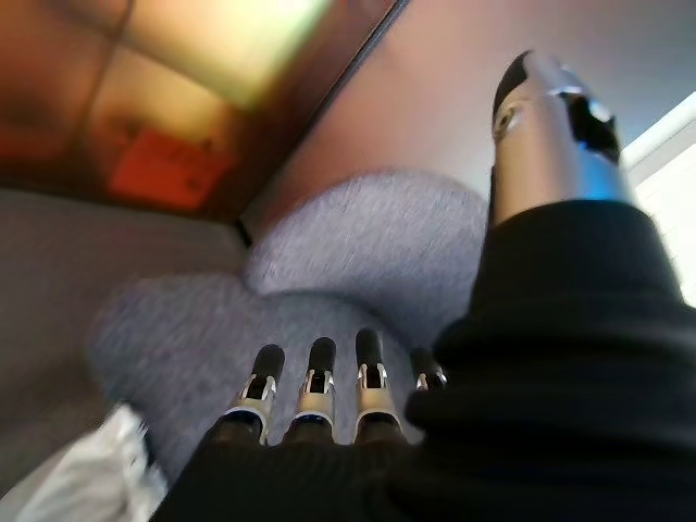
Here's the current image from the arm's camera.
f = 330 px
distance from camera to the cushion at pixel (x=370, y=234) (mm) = 653
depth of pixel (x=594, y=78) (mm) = 763
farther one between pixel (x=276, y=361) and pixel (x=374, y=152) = pixel (x=374, y=152)
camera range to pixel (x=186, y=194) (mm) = 1142
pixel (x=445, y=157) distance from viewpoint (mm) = 943
